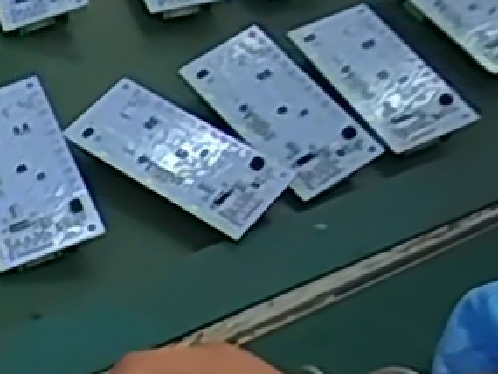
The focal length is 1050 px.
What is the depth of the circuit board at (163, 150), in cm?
57.5
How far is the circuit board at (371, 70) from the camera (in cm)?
65.0
